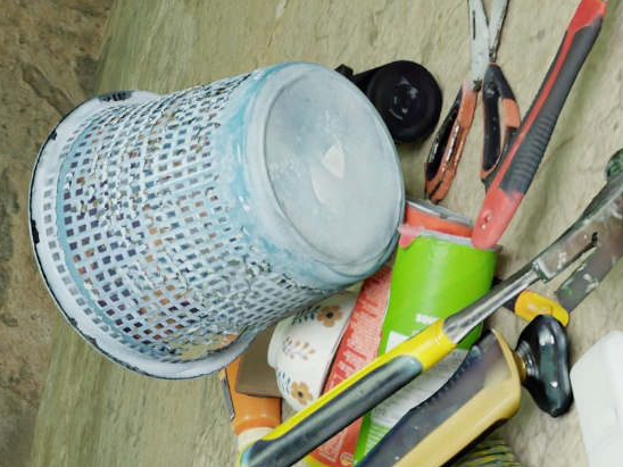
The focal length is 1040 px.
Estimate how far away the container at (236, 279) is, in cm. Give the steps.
Opposite edges: (225, 231), (225, 342)
Actual span ≈ 12.5 cm
Span in the image = 342 − 231 = 111 px
Depth = focal length × actual span / span in the image = 1040 × 12.5 / 111 = 117.1 cm
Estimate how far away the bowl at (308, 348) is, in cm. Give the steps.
Opposite edges: (337, 293), (294, 412)
Actual span ≈ 10.4 cm
Span in the image = √((337 − 294)² + (412 − 293)²) = 127 px
Depth = focal length × actual span / span in the image = 1040 × 10.4 / 127 = 85.2 cm
